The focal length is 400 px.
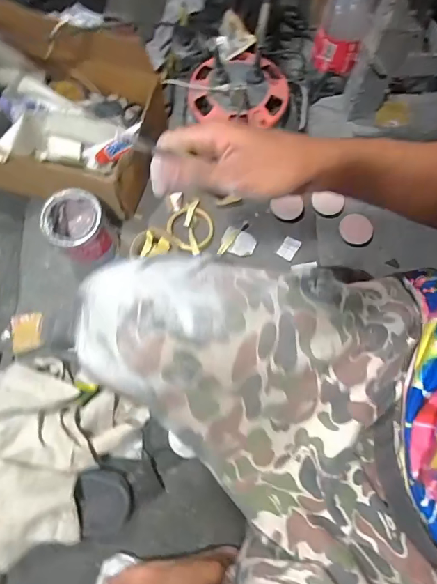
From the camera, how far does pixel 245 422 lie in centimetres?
34.6

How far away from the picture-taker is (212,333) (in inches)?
11.45

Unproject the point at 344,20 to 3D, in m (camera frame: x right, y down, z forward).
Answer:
(0.212, -0.455, 0.667)

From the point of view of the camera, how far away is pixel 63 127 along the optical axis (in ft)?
2.50

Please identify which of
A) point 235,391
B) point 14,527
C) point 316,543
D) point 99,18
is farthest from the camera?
point 99,18

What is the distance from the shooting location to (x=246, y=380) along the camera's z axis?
318mm

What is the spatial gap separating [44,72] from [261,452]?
0.82 metres

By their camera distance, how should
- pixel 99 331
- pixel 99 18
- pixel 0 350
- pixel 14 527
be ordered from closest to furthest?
1. pixel 99 331
2. pixel 14 527
3. pixel 0 350
4. pixel 99 18

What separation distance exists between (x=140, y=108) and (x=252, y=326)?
691mm

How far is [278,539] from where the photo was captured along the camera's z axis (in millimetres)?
376

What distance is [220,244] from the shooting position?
798 millimetres

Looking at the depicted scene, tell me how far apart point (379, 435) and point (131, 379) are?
0.25 m

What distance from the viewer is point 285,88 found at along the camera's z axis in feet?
2.58

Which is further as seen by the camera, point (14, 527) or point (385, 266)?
point (385, 266)

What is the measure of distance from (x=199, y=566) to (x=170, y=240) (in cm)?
54.5

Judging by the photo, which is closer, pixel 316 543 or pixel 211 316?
pixel 211 316

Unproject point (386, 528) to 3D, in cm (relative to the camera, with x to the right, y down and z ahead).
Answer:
(14.1, 19.8, 33.3)

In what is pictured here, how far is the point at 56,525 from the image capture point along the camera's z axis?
0.61 meters

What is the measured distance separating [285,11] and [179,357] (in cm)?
96.5

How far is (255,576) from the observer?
14.05 inches

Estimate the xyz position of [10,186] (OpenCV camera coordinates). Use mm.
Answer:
(-399, -202, 763)

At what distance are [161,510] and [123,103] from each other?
779mm

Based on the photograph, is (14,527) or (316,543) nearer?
(316,543)
